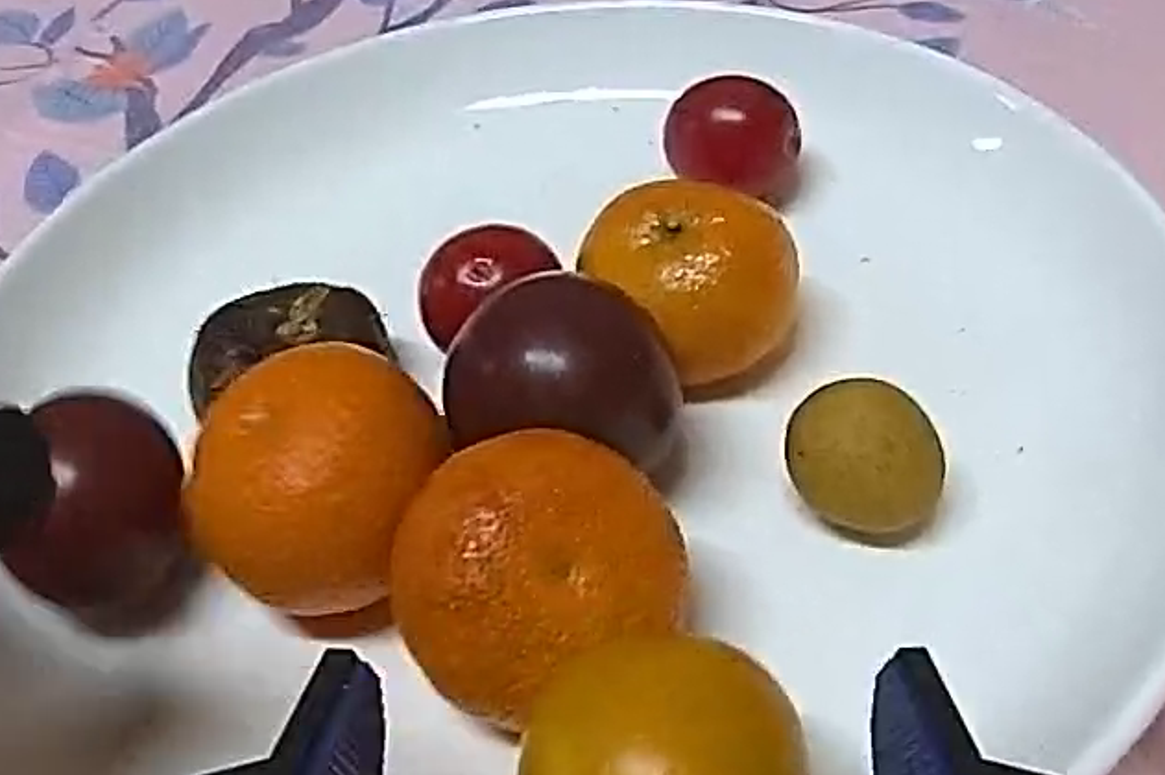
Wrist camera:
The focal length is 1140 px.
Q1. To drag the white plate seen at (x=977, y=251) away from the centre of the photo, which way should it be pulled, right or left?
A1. Right.

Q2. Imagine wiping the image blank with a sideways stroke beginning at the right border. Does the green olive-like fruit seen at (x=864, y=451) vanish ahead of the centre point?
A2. Yes.

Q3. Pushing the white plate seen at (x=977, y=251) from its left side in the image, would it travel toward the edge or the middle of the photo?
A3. The edge.

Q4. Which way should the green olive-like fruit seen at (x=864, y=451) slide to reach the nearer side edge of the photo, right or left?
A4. Right.

